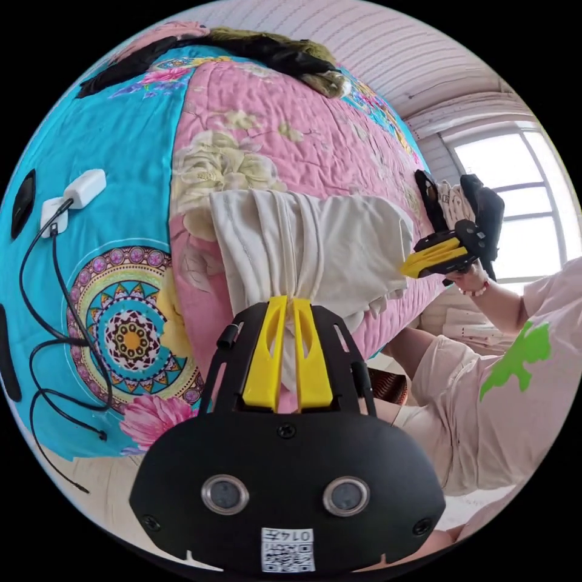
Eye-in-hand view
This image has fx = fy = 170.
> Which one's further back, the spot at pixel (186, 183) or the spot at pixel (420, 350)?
The spot at pixel (420, 350).
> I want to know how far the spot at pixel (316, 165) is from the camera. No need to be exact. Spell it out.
Thirty centimetres.
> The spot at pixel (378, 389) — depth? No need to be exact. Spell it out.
Sixty-five centimetres.
